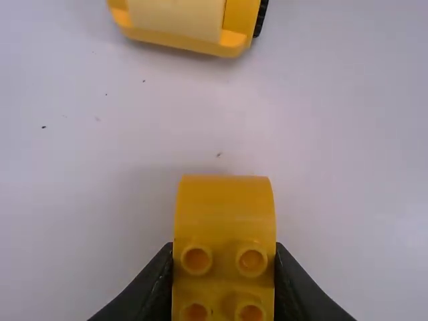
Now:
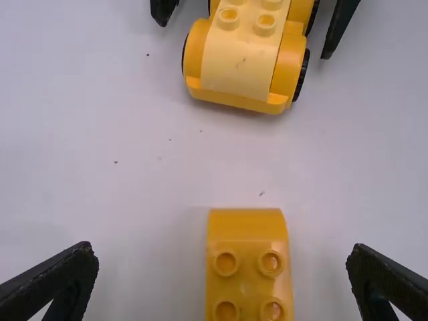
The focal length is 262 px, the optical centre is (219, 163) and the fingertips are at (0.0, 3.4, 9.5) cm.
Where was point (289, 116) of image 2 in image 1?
[250, 56]
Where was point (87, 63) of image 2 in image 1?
out of view
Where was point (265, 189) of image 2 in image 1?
[224, 149]
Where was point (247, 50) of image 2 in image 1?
out of view
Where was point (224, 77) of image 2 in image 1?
[159, 12]
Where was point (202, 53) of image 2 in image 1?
out of view
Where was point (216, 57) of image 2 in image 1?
out of view
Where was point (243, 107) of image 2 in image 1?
[190, 49]
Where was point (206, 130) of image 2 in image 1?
[148, 79]
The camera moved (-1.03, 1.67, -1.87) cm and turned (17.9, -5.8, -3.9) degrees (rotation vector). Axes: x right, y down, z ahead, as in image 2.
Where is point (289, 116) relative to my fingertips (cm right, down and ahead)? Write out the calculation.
Same point in image 1: (250, 56)
Lens distortion: small
Without the rotation = (250, 56) rotated by (-17.9, 5.8, 3.9) degrees = (278, 145)
Disparity in y = 145 - 116 = 29 px
Pixels from centre = 145 - 163 = -18 px
Depth = (focal length * move down - pixels from centre * move ahead) / disparity = (262 * 1.67 - (-18) * (-1.87)) / 29 = (437.54 - 33.66) / 29 = 403.88 / 29 = 13.9 cm
Right of the camera = (x - centre x) * depth / focal length = (289 - 219) * 13.9 / 262 = 3.7 cm
Down from the camera = (y - centre y) * depth / focal length = (116 - 163) * 13.9 / 262 = -2.5 cm
From the fingertips = (right, down, depth) - fingertips = (3.7, -2.5, 13.9) - (0.0, 3.4, 9.5) = (3.7, -5.9, 4.4) cm
Between the fingers? no
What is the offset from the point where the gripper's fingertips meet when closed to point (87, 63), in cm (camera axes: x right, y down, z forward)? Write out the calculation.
Same point in image 1: out of view, so can't triangulate
Depth by eye ~ 16.2 cm
Right of the camera = (x - centre x) * depth / focal length = (87 - 219) * 16.2 / 262 = -8.2 cm
Down from the camera = (y - centre y) * depth / focal length = (63 - 163) * 16.2 / 262 = -6.2 cm
From the fingertips = (right, down, depth) - fingertips = (-8.2, -6.2, 16.2) - (0.0, 3.4, 9.5) = (-8.2, -9.6, 6.7) cm
Between the fingers? no
